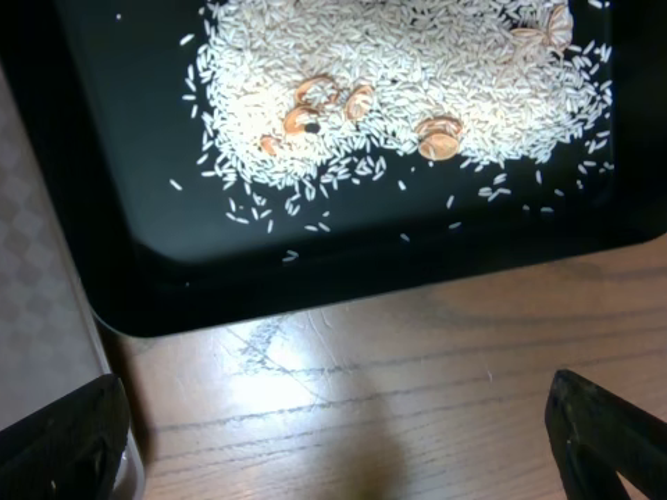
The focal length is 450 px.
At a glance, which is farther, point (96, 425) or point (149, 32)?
point (149, 32)

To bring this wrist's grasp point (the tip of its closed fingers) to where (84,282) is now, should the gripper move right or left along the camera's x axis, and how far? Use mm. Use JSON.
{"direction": "left", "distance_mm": 108}

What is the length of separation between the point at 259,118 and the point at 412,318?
134 millimetres

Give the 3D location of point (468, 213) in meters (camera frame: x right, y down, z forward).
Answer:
(0.070, -0.019, 0.234)

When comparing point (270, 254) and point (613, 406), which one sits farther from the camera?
point (270, 254)

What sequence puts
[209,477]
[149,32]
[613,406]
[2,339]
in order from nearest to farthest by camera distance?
1. [613,406]
2. [149,32]
3. [2,339]
4. [209,477]

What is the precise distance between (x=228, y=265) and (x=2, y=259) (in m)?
0.12

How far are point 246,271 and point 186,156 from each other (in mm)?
65

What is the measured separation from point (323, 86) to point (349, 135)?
26 millimetres

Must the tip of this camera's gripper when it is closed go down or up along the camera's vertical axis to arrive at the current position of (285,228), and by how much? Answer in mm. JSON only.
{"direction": "up", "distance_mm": 45}

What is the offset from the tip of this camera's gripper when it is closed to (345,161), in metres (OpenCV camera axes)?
(0.007, -0.078, 0.128)

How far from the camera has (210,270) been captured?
0.24 meters

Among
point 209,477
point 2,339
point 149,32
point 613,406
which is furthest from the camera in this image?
point 209,477

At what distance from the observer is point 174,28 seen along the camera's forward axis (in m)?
0.20

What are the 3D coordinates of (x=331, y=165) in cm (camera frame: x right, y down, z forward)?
(-0.1, -4.2, 22.3)

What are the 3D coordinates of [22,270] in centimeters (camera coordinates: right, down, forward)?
(-16.3, 1.1, 23.3)

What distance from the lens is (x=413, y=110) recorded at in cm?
21.5

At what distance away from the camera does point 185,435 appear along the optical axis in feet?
0.88

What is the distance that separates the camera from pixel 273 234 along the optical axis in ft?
0.76

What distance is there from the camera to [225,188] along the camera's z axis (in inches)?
8.86

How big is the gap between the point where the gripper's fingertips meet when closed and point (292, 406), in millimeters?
181

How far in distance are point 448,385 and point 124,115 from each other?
0.23 metres

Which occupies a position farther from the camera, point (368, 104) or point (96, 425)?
point (368, 104)

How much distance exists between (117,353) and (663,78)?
0.985 feet

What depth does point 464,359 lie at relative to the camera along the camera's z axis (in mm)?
261

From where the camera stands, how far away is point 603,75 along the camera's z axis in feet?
0.71

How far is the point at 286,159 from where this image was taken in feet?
0.72
